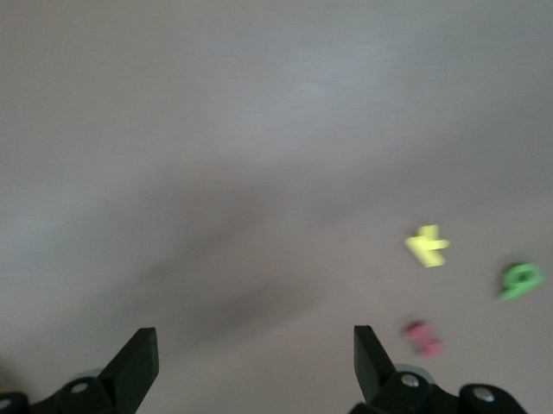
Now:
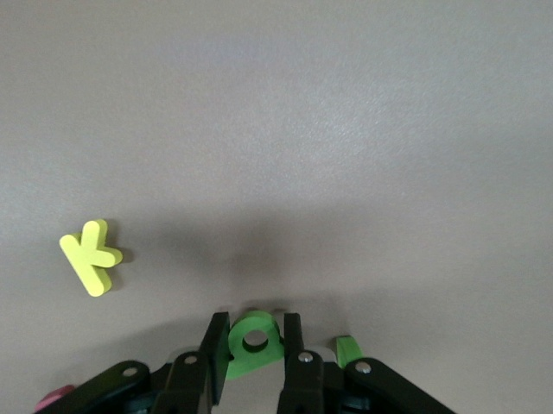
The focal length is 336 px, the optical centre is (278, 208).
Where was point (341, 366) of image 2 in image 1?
on the gripper
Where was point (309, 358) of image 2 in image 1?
on the gripper
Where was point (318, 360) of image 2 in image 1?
on the gripper
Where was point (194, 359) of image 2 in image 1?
on the gripper
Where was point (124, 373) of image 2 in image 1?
on the gripper
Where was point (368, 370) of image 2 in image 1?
on the gripper
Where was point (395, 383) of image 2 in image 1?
on the gripper
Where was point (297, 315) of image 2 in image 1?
on the gripper
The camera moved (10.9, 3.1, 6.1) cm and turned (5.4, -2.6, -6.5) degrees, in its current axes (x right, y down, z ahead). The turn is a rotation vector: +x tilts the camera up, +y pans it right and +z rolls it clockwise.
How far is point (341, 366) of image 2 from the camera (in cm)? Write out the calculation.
In image 1: it moves with the camera, so can't triangulate
Estimated depth ≈ 16.4 cm
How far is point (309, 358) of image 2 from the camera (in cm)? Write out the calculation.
In image 1: it moves with the camera, so can't triangulate
Estimated depth ≈ 11.4 cm
